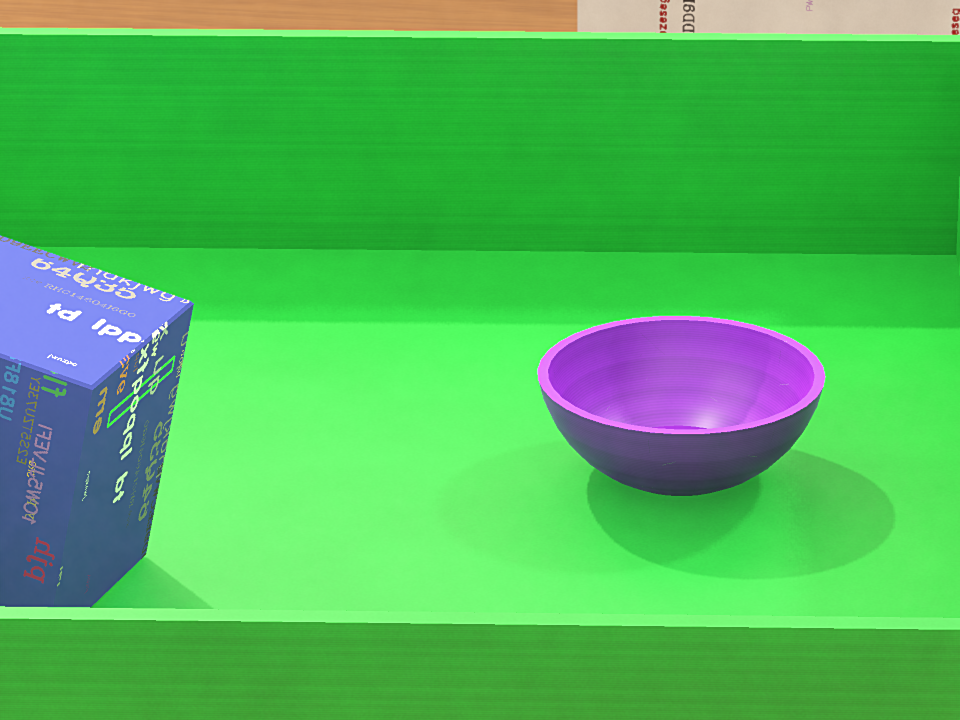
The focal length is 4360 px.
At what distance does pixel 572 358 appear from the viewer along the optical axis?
1251mm

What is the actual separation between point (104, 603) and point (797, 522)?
7.66 inches

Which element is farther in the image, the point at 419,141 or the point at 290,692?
the point at 419,141

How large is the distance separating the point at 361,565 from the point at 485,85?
231 millimetres

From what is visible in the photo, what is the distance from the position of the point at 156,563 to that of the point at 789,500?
7.05 inches

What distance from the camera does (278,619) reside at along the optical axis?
100.3 cm

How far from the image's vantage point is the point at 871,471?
1241 mm

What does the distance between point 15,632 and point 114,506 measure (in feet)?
0.487

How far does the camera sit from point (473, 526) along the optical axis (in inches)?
47.61

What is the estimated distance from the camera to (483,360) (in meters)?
1.312

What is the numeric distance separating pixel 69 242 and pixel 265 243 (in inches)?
2.47

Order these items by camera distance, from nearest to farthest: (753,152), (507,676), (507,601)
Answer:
(507,676) → (507,601) → (753,152)

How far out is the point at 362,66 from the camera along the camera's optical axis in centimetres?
136.6

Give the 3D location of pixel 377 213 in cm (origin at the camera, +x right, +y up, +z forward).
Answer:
(-3.3, 4.7, 138.6)

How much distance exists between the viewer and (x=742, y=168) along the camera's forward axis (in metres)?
1.376

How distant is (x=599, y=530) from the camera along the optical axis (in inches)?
47.51

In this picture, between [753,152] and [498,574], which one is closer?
[498,574]

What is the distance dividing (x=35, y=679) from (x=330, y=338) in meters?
0.332

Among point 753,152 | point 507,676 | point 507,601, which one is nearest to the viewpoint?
point 507,676

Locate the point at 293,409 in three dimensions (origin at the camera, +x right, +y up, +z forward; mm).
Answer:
(-55, -15, 1280)

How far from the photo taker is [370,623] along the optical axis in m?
1.002

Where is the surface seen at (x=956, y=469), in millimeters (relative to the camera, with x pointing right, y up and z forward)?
(136, -31, 1242)
